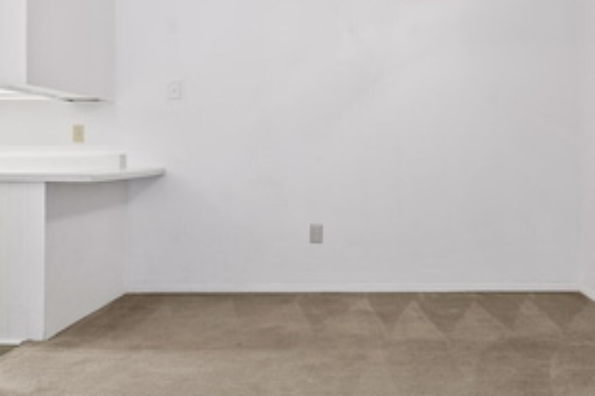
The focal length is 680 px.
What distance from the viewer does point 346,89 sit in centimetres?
447

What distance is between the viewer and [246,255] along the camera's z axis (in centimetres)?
459

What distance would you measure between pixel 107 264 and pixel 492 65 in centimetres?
280

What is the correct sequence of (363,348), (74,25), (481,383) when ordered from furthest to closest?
(74,25) → (363,348) → (481,383)

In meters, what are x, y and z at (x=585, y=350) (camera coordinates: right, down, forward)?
(1.35, 0.71, 3.10)

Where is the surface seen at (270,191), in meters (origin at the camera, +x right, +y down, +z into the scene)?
(-0.16, -0.05, 4.56)

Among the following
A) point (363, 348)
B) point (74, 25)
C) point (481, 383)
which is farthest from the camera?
point (74, 25)

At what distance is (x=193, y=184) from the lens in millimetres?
4609

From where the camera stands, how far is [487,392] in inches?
102

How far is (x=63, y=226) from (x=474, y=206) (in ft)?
8.29

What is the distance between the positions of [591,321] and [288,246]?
195 cm

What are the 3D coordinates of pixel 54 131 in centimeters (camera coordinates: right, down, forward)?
(-154, -44, 447)

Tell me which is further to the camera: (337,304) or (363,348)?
(337,304)

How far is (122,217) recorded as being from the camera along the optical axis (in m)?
4.60

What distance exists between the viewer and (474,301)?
13.7 ft

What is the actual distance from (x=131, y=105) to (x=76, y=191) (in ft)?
3.07

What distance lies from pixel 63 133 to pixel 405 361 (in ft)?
8.95

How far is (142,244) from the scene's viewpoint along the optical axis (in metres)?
4.67

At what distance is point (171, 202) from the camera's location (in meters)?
4.63

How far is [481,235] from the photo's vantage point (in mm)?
4451

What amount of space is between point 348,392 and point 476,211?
217 centimetres

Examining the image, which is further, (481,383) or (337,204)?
(337,204)

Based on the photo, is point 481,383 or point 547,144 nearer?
point 481,383
